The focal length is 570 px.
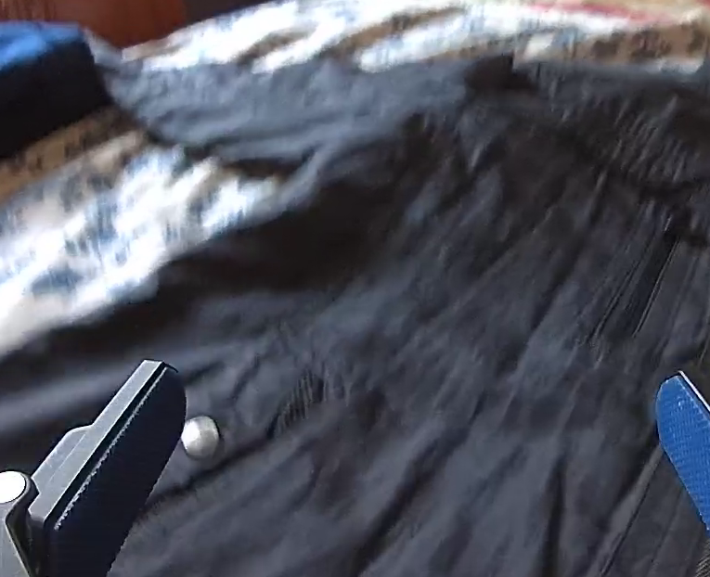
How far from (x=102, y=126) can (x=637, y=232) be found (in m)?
0.419

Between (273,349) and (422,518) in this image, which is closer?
(422,518)

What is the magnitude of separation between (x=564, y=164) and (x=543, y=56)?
23.1 centimetres

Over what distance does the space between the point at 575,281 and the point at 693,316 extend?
5.5 centimetres

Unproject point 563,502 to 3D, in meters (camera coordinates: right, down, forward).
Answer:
(0.059, 0.064, 0.151)

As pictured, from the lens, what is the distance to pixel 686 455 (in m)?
0.092

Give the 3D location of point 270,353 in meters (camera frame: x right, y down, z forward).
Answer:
(-0.033, 0.026, 0.222)

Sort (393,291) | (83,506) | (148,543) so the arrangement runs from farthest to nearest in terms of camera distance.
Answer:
(393,291) > (148,543) > (83,506)

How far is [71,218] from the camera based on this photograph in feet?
1.112

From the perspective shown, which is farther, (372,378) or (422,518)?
(372,378)

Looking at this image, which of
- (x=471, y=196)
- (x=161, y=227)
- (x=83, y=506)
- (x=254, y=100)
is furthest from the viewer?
(x=254, y=100)

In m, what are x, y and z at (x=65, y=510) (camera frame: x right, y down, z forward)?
(-0.044, 0.034, 0.073)

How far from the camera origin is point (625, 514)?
5.66 inches

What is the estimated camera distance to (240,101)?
418 mm

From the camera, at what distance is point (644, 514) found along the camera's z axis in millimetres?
142

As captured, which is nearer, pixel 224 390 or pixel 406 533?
pixel 406 533

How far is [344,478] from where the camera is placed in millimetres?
169

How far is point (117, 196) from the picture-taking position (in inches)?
14.25

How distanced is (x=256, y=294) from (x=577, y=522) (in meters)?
0.162

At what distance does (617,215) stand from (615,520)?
0.571 ft

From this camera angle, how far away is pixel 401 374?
208 millimetres

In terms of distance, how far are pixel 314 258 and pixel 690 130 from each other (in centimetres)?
25.3

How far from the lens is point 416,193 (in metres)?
0.277
